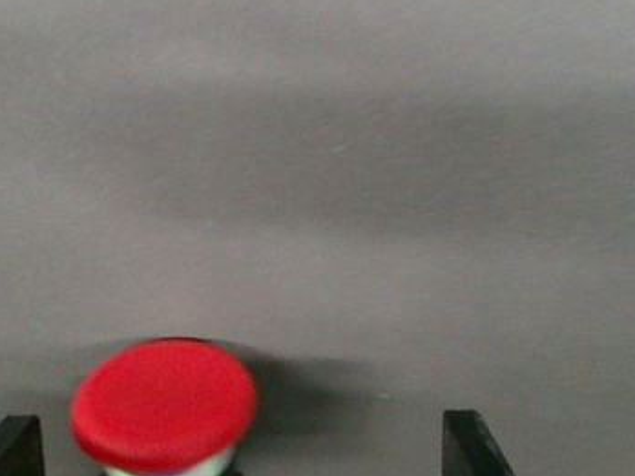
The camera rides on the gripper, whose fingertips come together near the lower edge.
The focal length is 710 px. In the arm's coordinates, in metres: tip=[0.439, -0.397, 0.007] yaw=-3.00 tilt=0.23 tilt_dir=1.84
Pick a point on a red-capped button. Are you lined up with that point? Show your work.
Red-capped button: at (165, 405)
Spot straight below the gripper: (245, 461)
Offset right in the image ≈ -0.016 m
Offset up in the image ≈ 0.022 m
Image right, in the arm's axes = (cos(yaw), sin(yaw)) = (cos(-3.00), sin(-3.00)) = (-0.990, -0.141)
Image up, in the arm's axes = (-sin(yaw), cos(yaw)) = (0.141, -0.990)
Move = offset right * image right + offset up * image up = -0.016 * (-0.990, -0.141) + 0.022 * (0.141, -0.990) = (0.019, -0.020) m
Target = tip + move = (0.439, -0.397) + (0.019, -0.020) = (0.458, -0.417) m
Length of the move = sqrt(0.019^2 + (-0.020)^2) = 0.028 m
Lined up (within 0.02 m)? 0.028 >= 0.02, so no
